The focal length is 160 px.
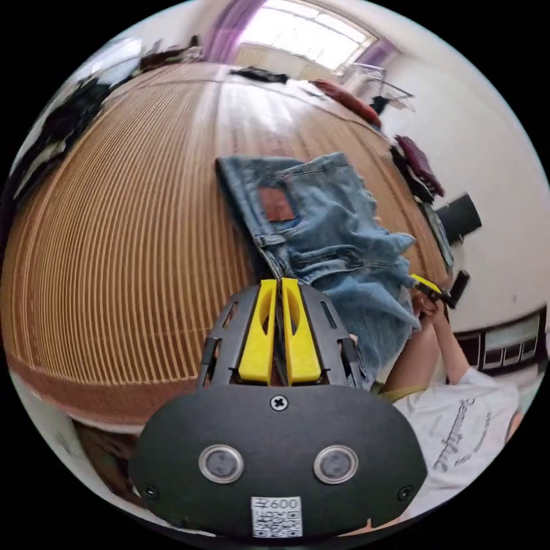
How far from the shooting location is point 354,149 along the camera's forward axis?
0.599 meters

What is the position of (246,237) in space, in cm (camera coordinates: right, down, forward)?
(-5.9, -8.2, 29.5)

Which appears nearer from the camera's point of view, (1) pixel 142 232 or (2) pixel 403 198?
(1) pixel 142 232

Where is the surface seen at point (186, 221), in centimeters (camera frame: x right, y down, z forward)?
(-16.7, -10.9, 25.7)

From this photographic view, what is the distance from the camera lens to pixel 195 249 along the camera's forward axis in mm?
255

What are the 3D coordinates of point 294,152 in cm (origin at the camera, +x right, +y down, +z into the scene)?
(5.1, -40.4, 41.3)

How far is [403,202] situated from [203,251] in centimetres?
93.6

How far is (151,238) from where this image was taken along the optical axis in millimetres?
226

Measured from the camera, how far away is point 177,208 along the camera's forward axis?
0.832ft

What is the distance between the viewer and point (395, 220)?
1.786 ft

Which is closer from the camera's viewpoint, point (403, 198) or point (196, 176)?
point (196, 176)

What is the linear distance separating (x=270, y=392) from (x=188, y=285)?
0.238 m

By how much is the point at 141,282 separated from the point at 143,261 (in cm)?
3.5

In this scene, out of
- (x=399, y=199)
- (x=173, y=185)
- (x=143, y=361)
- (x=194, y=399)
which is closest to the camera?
(x=194, y=399)

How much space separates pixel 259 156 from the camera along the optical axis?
1.171 ft

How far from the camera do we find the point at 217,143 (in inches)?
12.55

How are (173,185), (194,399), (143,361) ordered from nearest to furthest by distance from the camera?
(194,399) < (143,361) < (173,185)

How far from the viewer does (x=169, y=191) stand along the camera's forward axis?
9.90 inches

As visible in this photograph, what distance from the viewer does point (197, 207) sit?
10.65 inches

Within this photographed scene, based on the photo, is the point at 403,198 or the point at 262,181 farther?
the point at 403,198

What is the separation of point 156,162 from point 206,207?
0.638 ft

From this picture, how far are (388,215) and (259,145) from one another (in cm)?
53.9

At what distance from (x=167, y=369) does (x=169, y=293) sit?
0.400ft
